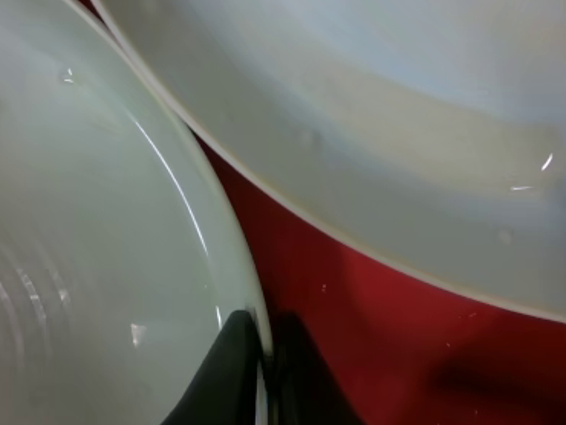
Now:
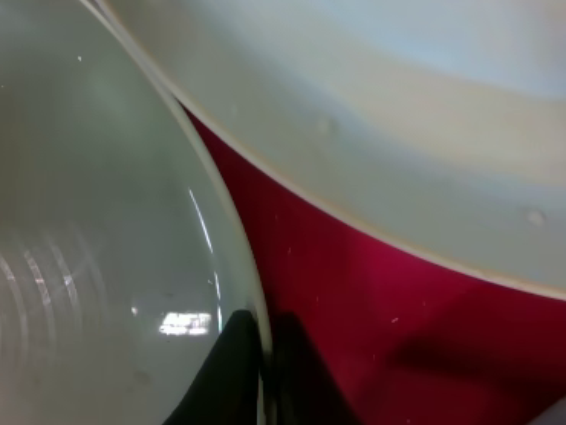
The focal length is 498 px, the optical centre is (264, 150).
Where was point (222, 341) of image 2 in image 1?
on the gripper
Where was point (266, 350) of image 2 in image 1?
on the gripper
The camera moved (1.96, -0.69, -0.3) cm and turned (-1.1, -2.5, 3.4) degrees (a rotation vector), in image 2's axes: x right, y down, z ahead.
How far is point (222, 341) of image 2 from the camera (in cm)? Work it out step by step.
Match in image 1: it moves with the camera, so can't triangulate
Estimated depth: about 7.8 cm
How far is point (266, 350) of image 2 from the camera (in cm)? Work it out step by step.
Match in image 1: it moves with the camera, so can't triangulate
Estimated depth: about 9.4 cm
